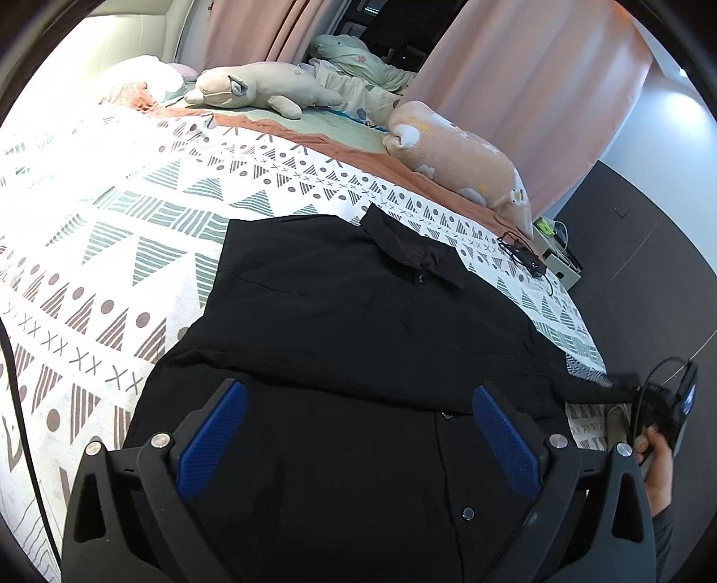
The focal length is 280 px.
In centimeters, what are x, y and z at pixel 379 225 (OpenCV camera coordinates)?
(3.3, -11.2, 37.8)

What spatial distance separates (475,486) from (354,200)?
1.462 ft

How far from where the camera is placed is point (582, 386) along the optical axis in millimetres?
303

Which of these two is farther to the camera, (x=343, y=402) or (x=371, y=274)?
(x=371, y=274)

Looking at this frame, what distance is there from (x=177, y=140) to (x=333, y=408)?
0.519 m

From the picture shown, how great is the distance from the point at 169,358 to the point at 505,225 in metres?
0.922

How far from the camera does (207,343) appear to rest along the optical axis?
0.179 m

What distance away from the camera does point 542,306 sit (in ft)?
1.706

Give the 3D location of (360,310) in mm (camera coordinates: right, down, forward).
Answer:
(4, 5, 262)

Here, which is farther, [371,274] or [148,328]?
[371,274]

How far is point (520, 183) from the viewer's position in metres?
0.811

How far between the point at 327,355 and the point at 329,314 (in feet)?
0.141

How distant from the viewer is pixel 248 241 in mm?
271

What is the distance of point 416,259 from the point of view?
369 millimetres

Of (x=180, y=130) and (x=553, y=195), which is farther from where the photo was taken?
(x=553, y=195)

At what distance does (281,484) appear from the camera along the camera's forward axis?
142 millimetres

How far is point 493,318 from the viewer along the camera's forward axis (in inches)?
14.56

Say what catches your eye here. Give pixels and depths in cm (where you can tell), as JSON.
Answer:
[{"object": "rolled pink blanket", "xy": [462, 162], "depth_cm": 73.9}, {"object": "beige plush animal", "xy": [265, 88], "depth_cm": 66.3}, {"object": "pink curtain", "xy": [516, 81]}, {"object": "white pillow", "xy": [148, 76]}, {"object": "bed", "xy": [135, 215], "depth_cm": 24.3}]
